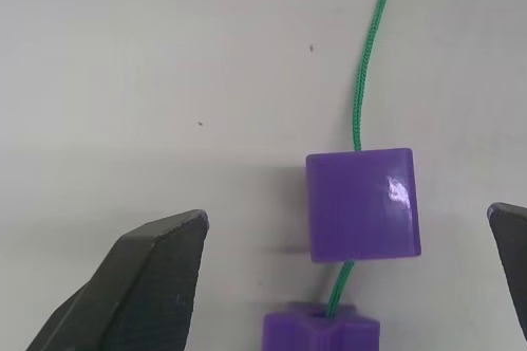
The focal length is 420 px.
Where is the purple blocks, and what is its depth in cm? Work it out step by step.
Position in the image: (362, 206)
Edges: (359, 152), (366, 259)
Size in the image = √((366 − 359)² + (259 − 152)²) = 107 px
Actual size ≈ 2.6 cm
Depth = focal length × actual size / size in the image = 420 × 2.6 / 107 = 10.2 cm
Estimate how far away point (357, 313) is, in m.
0.119
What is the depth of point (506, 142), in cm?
13.2
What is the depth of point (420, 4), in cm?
13.6
